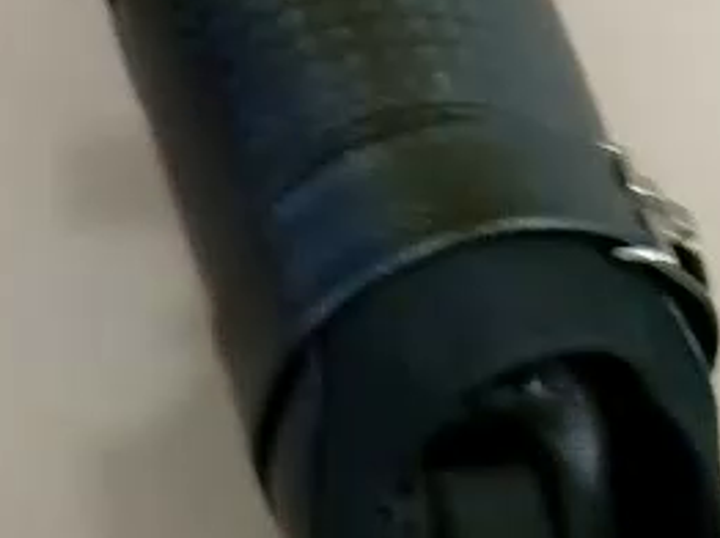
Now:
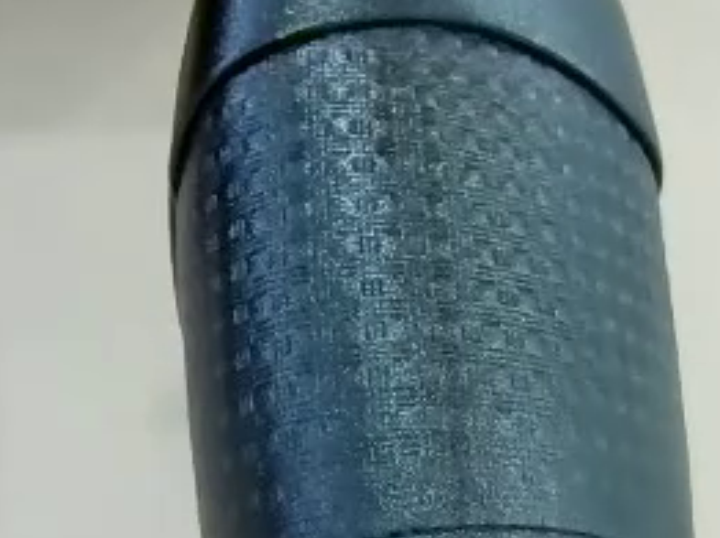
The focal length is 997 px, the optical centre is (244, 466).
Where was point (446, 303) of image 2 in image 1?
moved
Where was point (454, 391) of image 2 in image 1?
moved
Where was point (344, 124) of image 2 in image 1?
moved
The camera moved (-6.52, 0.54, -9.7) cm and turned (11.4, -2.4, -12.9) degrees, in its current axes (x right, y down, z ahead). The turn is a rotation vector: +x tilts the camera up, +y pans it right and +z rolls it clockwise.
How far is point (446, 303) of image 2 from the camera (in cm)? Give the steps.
Match in image 1: it moved, so can't triangulate
Estimated depth: about 10.7 cm
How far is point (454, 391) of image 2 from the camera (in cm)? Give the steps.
Match in image 1: it moved, so can't triangulate
Estimated depth: about 10.5 cm
